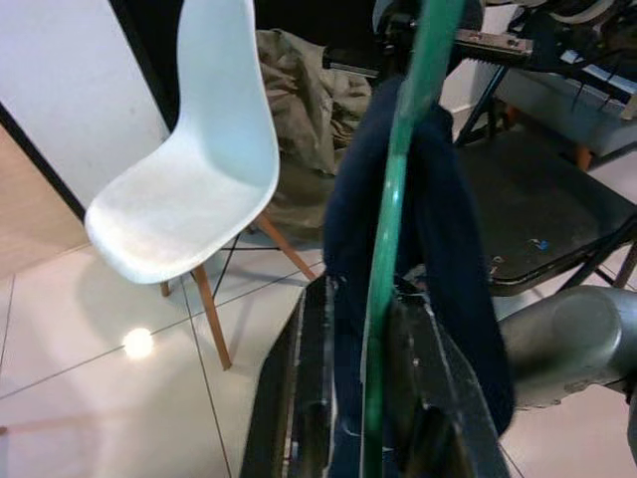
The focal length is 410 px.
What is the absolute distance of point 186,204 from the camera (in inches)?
37.12

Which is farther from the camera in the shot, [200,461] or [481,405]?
[200,461]

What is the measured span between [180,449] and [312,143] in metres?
0.80

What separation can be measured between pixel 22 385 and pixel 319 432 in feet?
4.35

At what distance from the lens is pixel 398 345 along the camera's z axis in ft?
0.26

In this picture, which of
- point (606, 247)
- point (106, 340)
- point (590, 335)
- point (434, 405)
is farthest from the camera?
point (106, 340)

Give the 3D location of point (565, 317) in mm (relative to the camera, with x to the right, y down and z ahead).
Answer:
(233, 77, 384)

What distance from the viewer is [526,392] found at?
0.41 m

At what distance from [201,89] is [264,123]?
0.23 metres

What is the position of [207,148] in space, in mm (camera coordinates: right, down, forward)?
(-294, -227, 1041)

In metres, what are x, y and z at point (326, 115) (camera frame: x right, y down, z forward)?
(0.013, -0.312, 1.033)

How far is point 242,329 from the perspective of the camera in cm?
109.4

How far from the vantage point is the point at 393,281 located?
9.4cm

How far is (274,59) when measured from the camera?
1.09 metres

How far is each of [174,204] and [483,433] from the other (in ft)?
3.15

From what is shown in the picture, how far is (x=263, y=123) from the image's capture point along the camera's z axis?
34.56 inches

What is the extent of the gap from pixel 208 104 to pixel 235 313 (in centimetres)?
55.7

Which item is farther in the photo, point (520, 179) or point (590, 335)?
point (520, 179)

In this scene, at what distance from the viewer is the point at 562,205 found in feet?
2.81

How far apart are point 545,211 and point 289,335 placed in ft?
2.98

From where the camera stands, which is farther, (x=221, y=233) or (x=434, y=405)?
(x=221, y=233)

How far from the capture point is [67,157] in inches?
41.46

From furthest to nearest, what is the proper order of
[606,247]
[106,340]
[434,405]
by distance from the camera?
[106,340], [606,247], [434,405]
